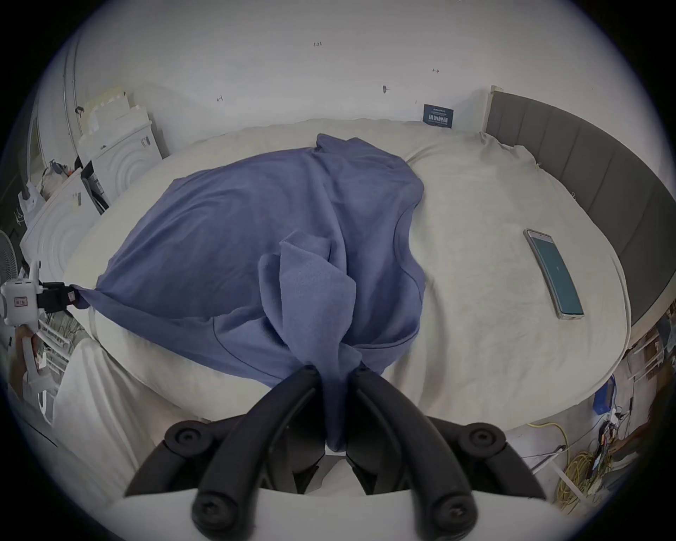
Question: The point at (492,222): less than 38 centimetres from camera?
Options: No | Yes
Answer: Yes

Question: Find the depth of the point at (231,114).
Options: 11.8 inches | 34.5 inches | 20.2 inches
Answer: 34.5 inches

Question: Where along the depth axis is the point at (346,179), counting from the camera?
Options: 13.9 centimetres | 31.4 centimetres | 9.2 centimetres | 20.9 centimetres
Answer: 31.4 centimetres

